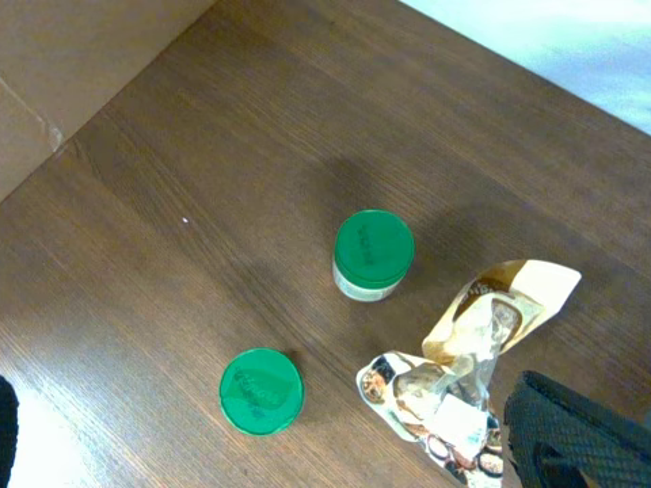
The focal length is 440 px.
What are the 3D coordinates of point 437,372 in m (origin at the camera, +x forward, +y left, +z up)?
(0.374, -0.092, -0.106)

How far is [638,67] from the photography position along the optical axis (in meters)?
0.462

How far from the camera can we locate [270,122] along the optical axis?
52.1cm

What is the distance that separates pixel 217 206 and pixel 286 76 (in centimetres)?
19.1

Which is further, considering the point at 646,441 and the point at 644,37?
the point at 644,37

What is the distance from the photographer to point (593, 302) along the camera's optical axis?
1.471 feet

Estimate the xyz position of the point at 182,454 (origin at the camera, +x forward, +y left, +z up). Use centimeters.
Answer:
(39.9, 13.4, -19.7)

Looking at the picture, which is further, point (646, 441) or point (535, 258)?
point (535, 258)

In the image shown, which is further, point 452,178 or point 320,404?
point 452,178

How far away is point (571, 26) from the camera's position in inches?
18.50

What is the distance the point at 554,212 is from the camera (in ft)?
1.576

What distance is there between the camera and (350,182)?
1.619ft

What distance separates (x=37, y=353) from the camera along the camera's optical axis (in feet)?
1.411

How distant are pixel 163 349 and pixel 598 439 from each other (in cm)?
42.0

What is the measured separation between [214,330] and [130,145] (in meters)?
0.251

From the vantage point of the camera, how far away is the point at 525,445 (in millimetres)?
94

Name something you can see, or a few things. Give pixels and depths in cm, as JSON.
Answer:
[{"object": "tan bag", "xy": [503, 305], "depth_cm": 39.0}, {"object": "green-lidded jar", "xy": [261, 393], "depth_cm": 33.9}, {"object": "silver snack bag", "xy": [429, 405], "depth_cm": 36.2}]

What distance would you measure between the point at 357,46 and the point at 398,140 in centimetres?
14.4
